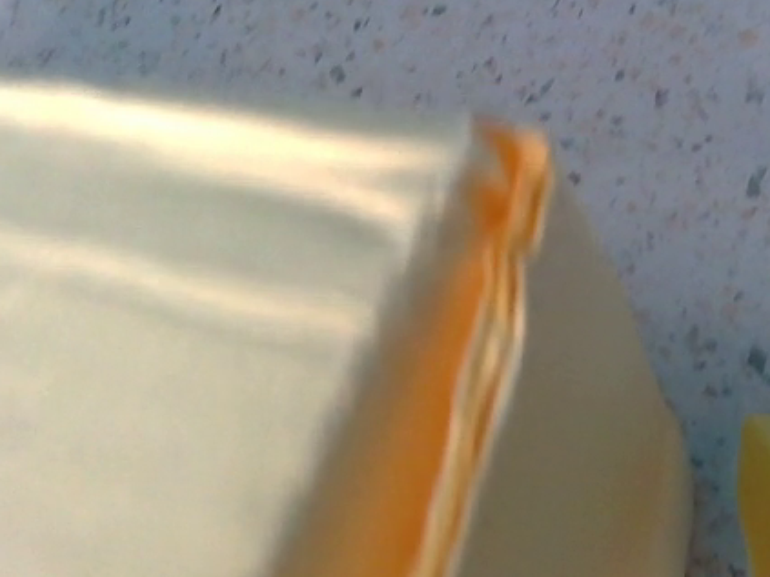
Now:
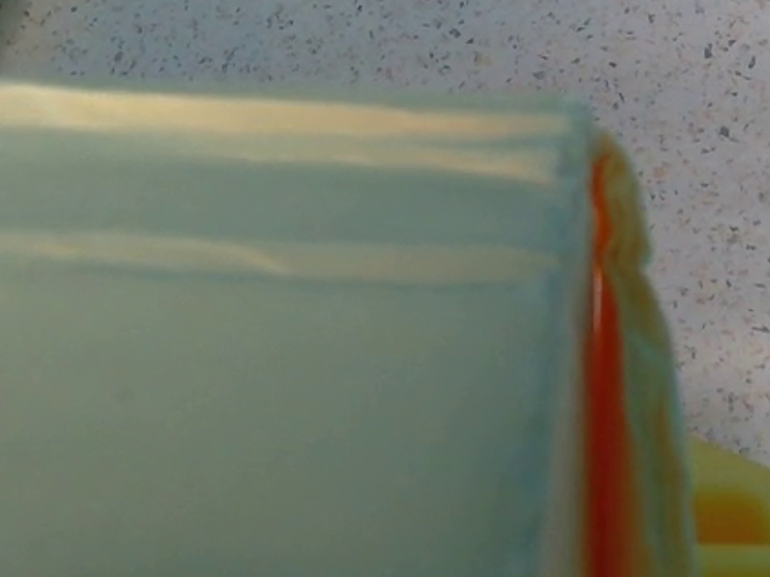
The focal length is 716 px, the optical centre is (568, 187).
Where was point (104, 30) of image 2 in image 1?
out of view
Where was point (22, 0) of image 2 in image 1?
out of view
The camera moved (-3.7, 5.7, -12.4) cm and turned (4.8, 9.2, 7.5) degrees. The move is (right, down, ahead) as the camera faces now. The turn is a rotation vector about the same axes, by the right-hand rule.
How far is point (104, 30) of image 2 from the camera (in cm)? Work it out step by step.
Same point in image 1: out of view, so can't triangulate
Depth ≈ 31.4 cm
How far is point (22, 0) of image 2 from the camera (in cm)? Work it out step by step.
Same point in image 1: out of view, so can't triangulate
Depth ≈ 32.8 cm
